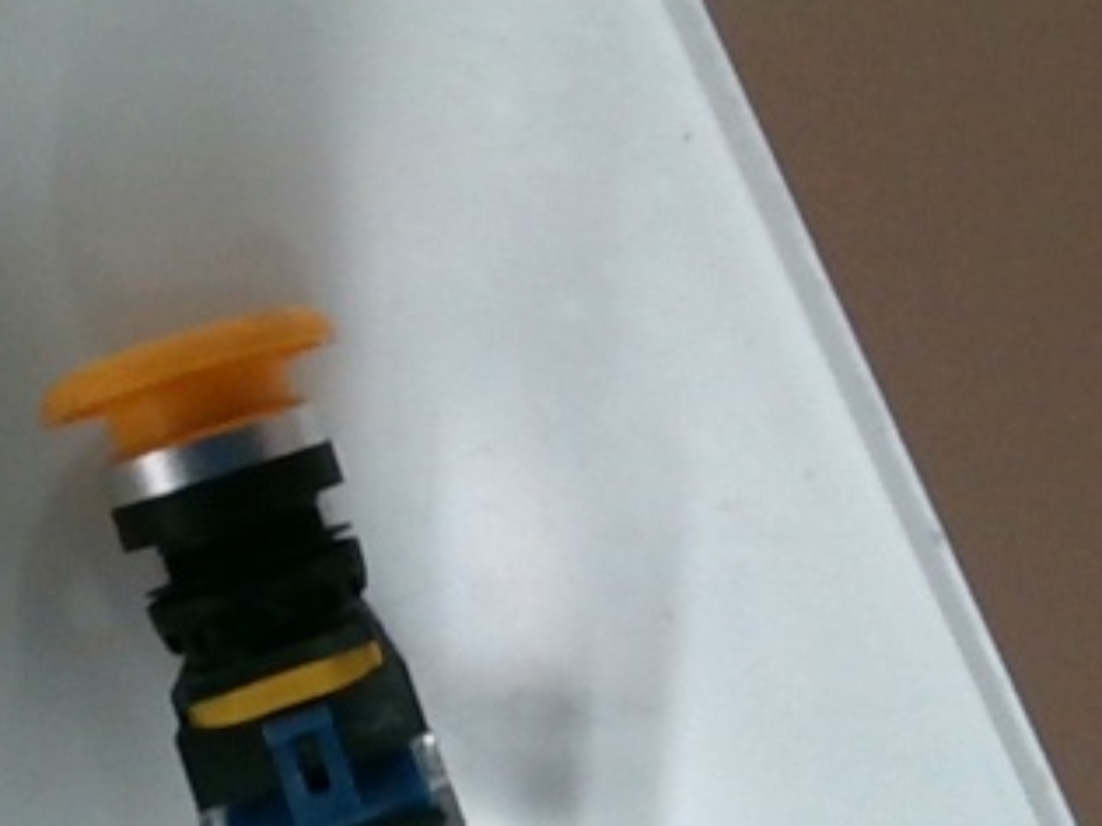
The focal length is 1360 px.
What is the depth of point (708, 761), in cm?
20.9
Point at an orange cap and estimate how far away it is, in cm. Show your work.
Position in the image: (218, 376)
Edges: (88, 419), (327, 339)
Span in the image = √((327 - 88)² + (419 - 339)²) = 252 px
Physical span ≈ 3.3 cm
Distance = focal length · physical span / span in the image = 1360 · 3.3 / 252 = 17.8 cm
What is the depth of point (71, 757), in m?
0.201
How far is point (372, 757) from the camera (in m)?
0.173
